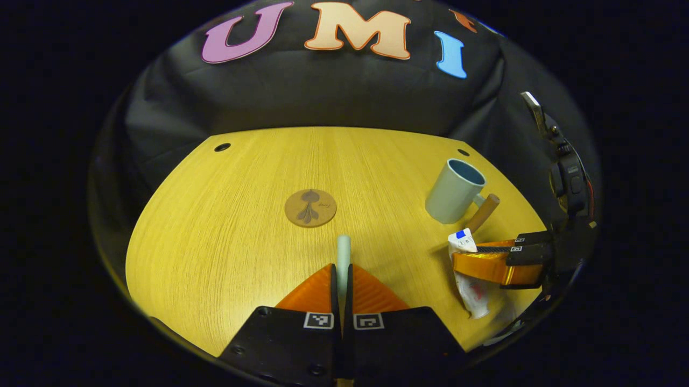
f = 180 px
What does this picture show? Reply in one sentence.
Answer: A fisheye view of a light wooden table with a mug, a round coaster and two robot grippers with orange fingers, in front of a dark cloth backdrop with colourful letters.
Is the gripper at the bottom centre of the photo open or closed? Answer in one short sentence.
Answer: It is nearly closed, with its fingers around a thin pale stick-like object.
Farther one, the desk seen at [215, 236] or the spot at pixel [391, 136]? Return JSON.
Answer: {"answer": "spot at pixel [391, 136]"}
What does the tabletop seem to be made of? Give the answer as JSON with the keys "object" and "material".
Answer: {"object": "tabletop", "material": "wood or wood-effect laminate"}
